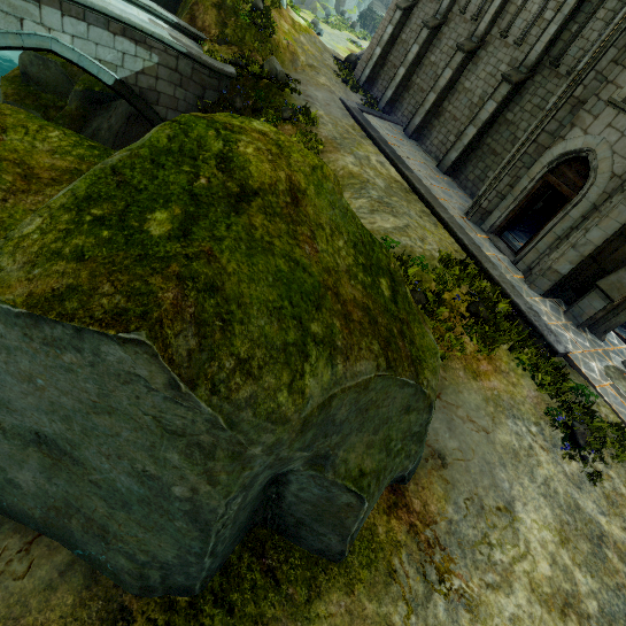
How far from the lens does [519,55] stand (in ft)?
50.4

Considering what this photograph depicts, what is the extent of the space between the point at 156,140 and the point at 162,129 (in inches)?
6.2

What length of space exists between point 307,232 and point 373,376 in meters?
1.65

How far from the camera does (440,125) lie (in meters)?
18.5

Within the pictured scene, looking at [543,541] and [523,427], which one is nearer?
[543,541]

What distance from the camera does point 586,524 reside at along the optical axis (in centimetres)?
669

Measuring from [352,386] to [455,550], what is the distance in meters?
3.70

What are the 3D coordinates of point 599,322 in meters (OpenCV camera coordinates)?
(9.28, 0.30, 11.62)

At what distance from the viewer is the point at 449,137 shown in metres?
18.0

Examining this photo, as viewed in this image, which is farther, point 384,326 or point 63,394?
point 384,326

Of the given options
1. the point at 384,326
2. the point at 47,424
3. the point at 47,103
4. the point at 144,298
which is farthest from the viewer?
the point at 47,103

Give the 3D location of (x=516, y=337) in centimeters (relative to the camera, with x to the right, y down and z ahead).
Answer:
(531, 63, 940)

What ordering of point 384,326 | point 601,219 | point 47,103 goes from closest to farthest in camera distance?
point 384,326, point 601,219, point 47,103

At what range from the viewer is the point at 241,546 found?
4.32 metres

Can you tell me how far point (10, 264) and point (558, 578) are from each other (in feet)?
27.0

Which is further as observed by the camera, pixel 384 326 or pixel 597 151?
pixel 597 151

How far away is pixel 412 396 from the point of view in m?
4.60

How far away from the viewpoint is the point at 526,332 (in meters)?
9.76

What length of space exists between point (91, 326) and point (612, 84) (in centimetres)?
1492

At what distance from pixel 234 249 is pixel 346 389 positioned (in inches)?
66.4

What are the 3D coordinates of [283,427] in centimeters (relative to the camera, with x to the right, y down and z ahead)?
(-24, 95, 304)

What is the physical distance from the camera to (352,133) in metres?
16.3

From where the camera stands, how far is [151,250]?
2.83m
